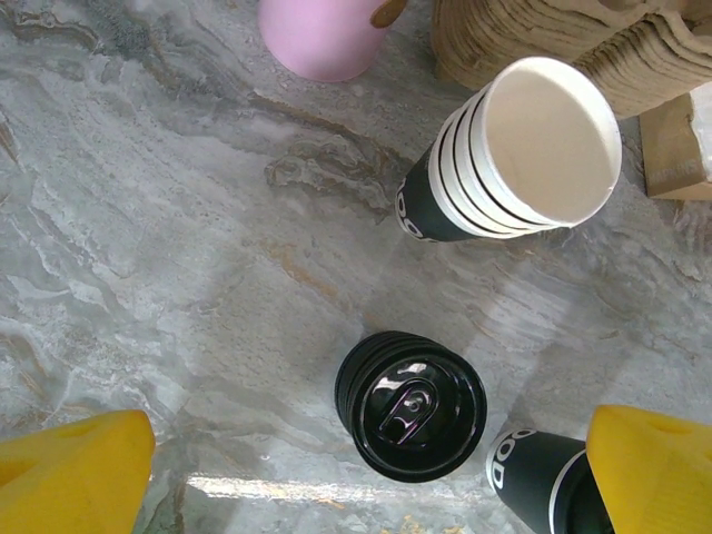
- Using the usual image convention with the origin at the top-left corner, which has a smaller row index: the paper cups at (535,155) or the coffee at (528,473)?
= the paper cups
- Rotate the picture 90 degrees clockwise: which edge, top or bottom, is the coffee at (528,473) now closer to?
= bottom
